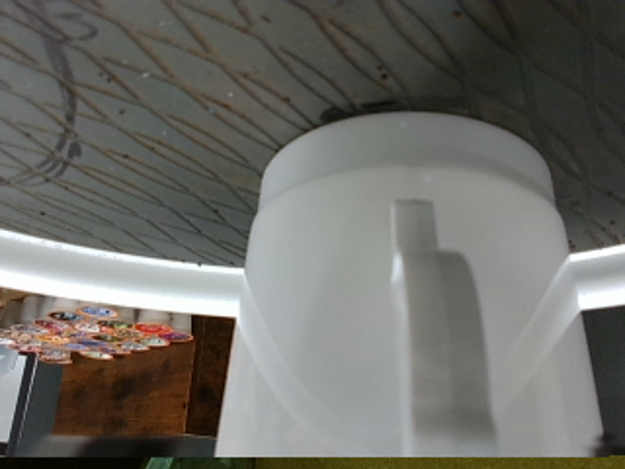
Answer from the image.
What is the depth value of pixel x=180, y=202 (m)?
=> 0.145 meters or so.
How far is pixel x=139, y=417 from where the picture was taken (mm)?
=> 861 millimeters or so.
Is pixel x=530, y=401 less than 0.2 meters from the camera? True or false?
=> true
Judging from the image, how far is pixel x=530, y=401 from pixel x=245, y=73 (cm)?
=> Around 7.0 centimeters, point to point.
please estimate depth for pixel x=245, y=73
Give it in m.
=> Estimated at 0.101 meters.
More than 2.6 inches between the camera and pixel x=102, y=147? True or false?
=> true
